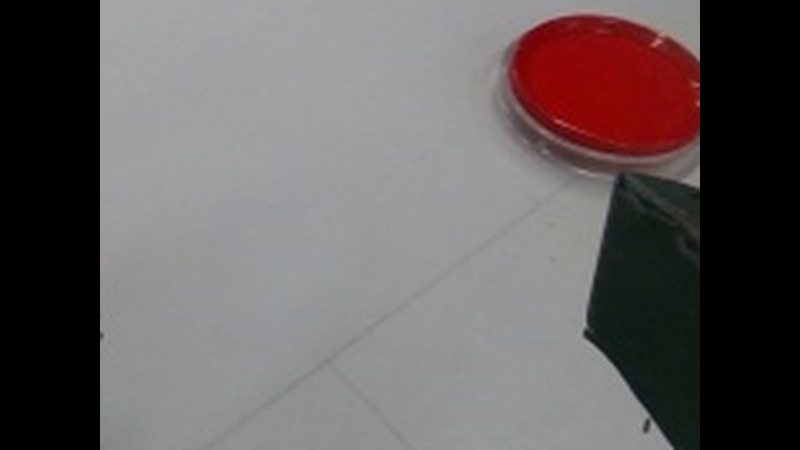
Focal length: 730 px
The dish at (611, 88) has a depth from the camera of 28.8 cm.
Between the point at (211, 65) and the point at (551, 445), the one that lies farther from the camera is the point at (211, 65).
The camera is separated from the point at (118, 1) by 30.7 cm.
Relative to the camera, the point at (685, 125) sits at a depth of 27.9 cm.
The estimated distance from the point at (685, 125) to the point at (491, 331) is 11.3 cm.
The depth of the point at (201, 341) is 20.9 cm.
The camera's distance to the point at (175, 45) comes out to 29.4 cm.
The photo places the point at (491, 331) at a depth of 22.7 cm.
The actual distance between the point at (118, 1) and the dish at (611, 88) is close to 20.6 cm.
